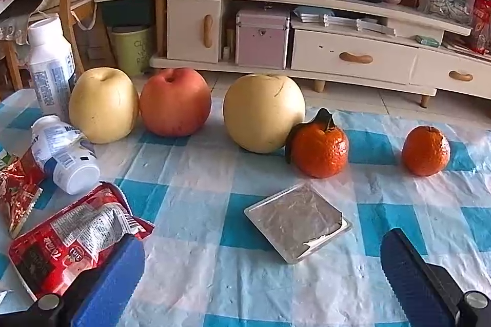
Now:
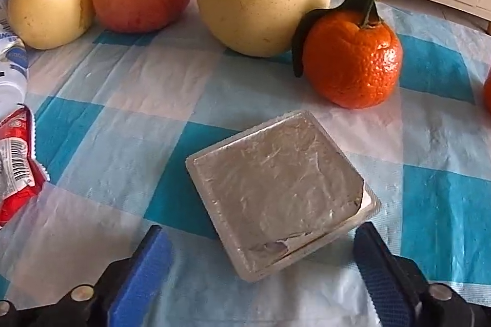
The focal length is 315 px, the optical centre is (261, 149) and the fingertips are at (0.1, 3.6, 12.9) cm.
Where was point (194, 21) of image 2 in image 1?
[213, 129]
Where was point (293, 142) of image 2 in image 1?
[301, 198]
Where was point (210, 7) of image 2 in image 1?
[234, 124]
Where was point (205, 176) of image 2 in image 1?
[257, 218]
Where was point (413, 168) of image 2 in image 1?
[363, 204]
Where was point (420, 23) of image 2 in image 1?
[359, 119]
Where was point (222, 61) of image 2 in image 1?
[240, 156]
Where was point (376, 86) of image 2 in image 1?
[336, 163]
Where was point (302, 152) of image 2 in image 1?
[308, 203]
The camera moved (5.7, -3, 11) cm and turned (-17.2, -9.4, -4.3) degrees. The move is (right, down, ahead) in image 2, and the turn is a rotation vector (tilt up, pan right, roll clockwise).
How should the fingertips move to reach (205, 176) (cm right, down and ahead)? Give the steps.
Same point in image 1: (257, 218)
Lens distortion: small
Corrected for the turn = (257, 218) rotated by (17.2, 9.4, 4.3) degrees = (307, 124)
Disparity in x = 307 - 205 = 102 px
Pixels from centre = 307 - 261 = 46 px
Depth = (focal length * move right - pixels from centre * move ahead) / disparity = (315 * 5.7 - 46 * 11) / 102 = (1795.5 - 506) / 102 = 1289.5 / 102 = 12.6 cm
Right of the camera = (x - centre x) * depth / focal length = (205 - 261) * 12.6 / 315 = -2.2 cm
Down from the camera = (y - centre y) * depth / focal length = (176 - 149) * 12.6 / 315 = 1.1 cm
Offset = (right, down, depth) - fingertips = (-2.2, 1.1, 12.6) - (0.1, 3.6, 12.9) = (-2.3, -2.5, -0.3) cm
If I closed now, would that point be between the fingertips? no
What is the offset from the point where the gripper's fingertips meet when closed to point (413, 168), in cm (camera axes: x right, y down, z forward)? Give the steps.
Same point in image 1: (363, 204)
Lens distortion: too large to triangulate
Estimated depth: about 14.1 cm
Right of the camera: about 7.4 cm
Down from the camera: about 0.9 cm
Offset = (right, down, depth) - fingertips = (7.4, 0.9, 14.1) - (0.1, 3.6, 12.9) = (7.3, -2.7, 1.2) cm
If I closed now, would that point be between the fingertips? no
